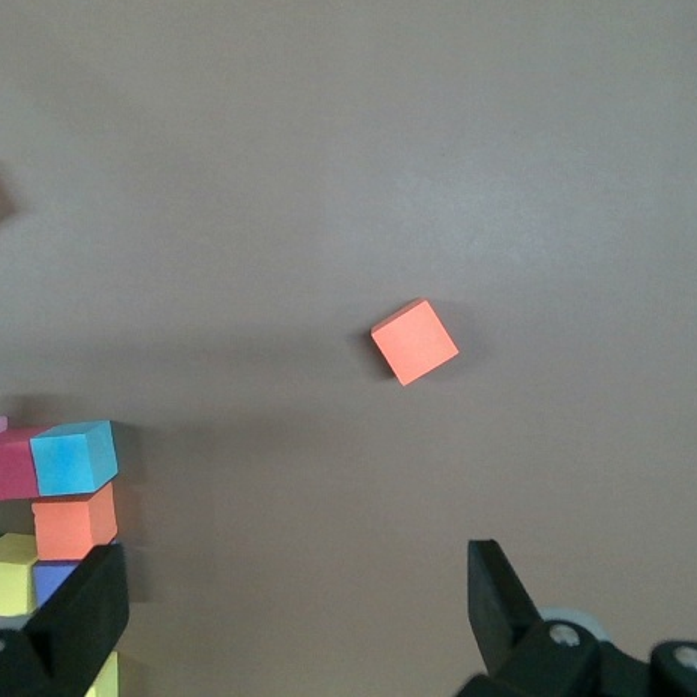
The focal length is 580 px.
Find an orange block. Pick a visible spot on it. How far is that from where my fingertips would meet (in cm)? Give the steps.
Where the fingertips would meet: at (298, 550), depth ≈ 16.4 cm
Orange block: at (412, 337), depth ≈ 55.0 cm
Ahead = object depth - fingertip depth = 55.0 - 16.4 = 38.6 cm
Right of the fingertips ≈ 8.2 cm
Down from the fingertips ≈ -6.1 cm
Distance = √(ahead² + right² + down²) = √(38.6² + 8.2² + (-6.1)²) = 39.9 cm
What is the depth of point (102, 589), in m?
0.13
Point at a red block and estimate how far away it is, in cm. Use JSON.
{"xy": [5, 457], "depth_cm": 57.7}
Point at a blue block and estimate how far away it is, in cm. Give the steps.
Location: (74, 455)
Edge pixels: (68, 423), (81, 493)
Size in the image = √((81 - 68)² + (493 - 423)²) = 71 px
Actual size ≈ 7.3 cm
Depth = focal length · actual size / size in the image = 580 · 7.3 / 71 = 59.6 cm
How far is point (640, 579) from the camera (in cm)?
62.8
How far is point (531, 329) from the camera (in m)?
0.60
